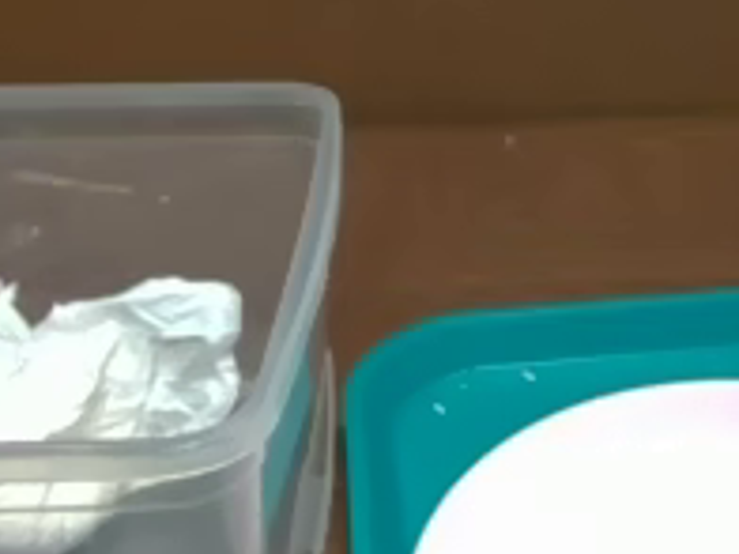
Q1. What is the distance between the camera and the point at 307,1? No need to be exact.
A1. 60cm

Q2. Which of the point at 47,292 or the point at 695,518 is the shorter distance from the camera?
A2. the point at 695,518

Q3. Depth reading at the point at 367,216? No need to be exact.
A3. 53cm

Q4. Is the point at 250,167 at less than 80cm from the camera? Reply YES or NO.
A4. YES

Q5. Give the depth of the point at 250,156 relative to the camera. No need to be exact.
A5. 38cm

